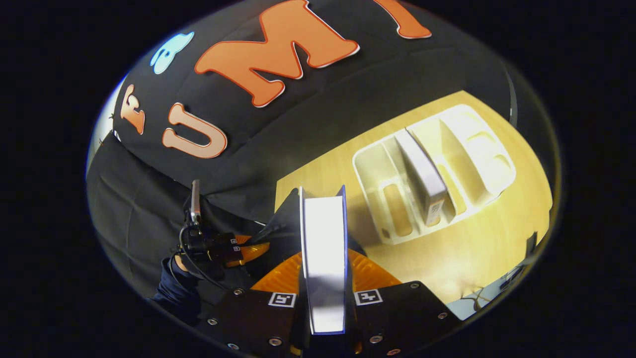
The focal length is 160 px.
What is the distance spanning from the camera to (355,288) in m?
0.077

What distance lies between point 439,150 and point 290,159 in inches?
23.57

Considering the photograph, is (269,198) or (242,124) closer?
(242,124)

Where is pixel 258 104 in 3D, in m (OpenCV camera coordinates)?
(-0.178, -0.264, 0.395)

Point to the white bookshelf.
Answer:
[377,209]

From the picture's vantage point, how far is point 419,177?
22.1 cm

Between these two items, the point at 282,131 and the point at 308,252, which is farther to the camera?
the point at 282,131

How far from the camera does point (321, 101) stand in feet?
1.442

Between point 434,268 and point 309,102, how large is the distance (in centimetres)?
64.0

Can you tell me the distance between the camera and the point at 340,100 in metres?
0.447

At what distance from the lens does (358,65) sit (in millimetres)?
323

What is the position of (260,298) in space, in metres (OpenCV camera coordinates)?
(-0.031, 0.070, 0.061)

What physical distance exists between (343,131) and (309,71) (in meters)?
0.316

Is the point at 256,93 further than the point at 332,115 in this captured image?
No

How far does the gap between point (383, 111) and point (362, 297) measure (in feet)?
2.059

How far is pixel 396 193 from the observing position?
42.8cm

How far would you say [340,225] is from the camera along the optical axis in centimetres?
11.1

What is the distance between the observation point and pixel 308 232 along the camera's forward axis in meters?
0.113
